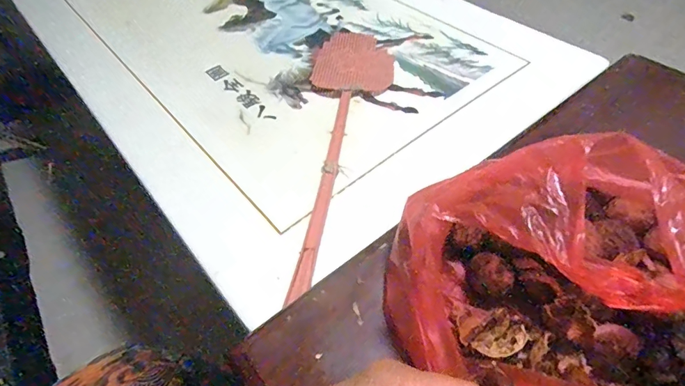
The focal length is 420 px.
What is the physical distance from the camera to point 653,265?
19.7 centimetres

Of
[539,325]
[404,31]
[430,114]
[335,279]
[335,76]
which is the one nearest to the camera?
[539,325]

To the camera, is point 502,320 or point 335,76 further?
point 335,76

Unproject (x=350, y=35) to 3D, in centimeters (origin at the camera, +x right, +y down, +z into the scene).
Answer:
(1.4, -26.5, 70.3)

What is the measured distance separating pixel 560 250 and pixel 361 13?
2.151ft

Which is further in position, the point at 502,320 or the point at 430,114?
the point at 430,114

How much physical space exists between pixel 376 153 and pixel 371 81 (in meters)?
0.150

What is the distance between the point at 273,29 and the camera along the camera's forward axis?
742 mm

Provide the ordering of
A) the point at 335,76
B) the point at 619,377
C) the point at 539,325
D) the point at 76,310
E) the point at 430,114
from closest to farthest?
the point at 619,377, the point at 539,325, the point at 430,114, the point at 335,76, the point at 76,310

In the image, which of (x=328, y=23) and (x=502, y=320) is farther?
(x=328, y=23)

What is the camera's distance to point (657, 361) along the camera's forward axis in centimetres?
25.3

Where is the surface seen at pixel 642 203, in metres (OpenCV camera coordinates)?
(0.151, 0.005, 0.209)

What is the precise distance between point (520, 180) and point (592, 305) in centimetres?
11.6

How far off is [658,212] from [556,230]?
49 millimetres

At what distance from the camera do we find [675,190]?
21.4 centimetres

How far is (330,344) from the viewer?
1.018 ft

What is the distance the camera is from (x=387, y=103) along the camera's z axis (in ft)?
1.921

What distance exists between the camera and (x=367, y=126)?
21.80 inches

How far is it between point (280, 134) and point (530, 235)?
39.1cm

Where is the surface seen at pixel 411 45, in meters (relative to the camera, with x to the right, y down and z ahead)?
(0.112, -0.240, 0.679)

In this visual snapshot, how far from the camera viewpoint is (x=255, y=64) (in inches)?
26.30

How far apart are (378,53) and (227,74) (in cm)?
24.0

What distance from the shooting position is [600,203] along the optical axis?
0.694 feet
